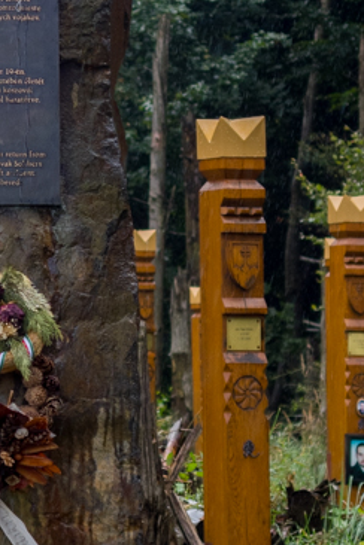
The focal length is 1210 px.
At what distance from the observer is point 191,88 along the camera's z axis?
17693 millimetres

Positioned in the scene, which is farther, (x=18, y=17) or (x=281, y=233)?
(x=281, y=233)

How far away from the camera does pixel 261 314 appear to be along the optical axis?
5790 millimetres

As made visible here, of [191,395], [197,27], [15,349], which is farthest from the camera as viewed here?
[197,27]

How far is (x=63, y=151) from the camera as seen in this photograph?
16.0ft

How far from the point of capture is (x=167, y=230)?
20.3 metres

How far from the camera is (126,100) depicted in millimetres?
18505

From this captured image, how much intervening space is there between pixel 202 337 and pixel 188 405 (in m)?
6.46

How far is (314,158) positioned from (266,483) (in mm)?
13201

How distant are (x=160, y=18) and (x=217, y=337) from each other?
36.3 feet

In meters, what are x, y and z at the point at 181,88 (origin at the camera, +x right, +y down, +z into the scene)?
(-0.01, -2.86, 18.63)

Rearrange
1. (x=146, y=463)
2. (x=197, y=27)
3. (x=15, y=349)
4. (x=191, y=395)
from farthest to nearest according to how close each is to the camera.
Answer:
(x=197, y=27) → (x=191, y=395) → (x=146, y=463) → (x=15, y=349)

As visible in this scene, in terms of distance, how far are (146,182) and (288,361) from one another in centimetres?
383

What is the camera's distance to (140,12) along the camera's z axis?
56.9ft

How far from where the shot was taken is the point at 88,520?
15.8 feet

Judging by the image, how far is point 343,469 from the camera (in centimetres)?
797

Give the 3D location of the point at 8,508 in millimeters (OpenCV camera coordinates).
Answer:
(-673, 914, 4688)

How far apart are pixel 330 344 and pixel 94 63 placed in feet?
13.7

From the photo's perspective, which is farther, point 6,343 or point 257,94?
point 257,94

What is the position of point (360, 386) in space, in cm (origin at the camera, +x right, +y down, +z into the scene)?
(121, 77, 838)

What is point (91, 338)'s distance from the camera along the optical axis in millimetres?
4849

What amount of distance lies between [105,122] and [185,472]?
4.27 metres

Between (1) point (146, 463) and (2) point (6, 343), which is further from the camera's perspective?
(1) point (146, 463)
